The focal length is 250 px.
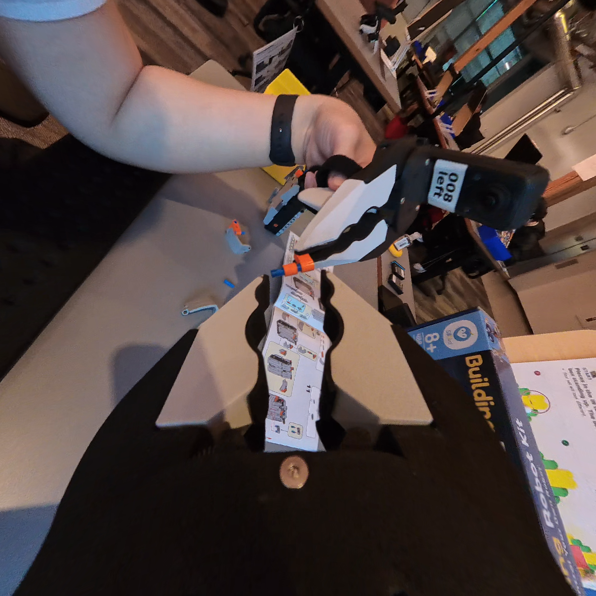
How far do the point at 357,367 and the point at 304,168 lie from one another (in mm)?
441

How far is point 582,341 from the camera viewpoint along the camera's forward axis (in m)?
0.352

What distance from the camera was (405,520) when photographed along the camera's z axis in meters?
0.044

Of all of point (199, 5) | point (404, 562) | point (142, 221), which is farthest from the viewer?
point (199, 5)

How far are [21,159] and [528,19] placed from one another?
327.04 inches

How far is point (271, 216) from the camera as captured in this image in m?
0.432

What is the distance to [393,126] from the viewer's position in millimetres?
3974

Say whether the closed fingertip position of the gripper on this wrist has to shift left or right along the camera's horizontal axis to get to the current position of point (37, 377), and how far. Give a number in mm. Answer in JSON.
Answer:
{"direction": "left", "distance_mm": 220}

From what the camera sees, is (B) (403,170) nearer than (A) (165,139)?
Yes

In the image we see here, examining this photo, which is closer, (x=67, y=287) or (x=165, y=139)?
(x=67, y=287)

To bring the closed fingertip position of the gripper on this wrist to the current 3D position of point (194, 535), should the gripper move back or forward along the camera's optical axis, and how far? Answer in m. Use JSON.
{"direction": "back", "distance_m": 0.111}

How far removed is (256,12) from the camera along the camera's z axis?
2573 millimetres

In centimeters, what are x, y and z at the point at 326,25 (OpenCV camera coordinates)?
(13.9, -133.1, 122.0)

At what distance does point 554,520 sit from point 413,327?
0.243 metres

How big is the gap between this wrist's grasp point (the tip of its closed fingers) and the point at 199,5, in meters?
2.988

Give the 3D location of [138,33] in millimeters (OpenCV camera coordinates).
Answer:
(-913, -1518, 1433)

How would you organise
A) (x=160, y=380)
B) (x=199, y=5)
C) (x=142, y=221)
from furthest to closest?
(x=199, y=5) → (x=142, y=221) → (x=160, y=380)

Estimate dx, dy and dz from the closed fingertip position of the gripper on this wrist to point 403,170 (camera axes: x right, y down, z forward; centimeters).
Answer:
(8.3, -8.5, 3.9)

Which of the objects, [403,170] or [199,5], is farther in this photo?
[199,5]

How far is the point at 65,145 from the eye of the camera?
0.275 meters

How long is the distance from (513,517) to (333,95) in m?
3.800

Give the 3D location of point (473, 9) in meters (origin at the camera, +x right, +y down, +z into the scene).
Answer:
(3.367, -5.540, 4.796)

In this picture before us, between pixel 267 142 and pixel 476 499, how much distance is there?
306 mm

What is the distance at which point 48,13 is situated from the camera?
18.4 centimetres

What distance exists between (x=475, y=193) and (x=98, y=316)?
1.189ft

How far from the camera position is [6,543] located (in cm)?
17.5

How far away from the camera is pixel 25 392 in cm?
20.5
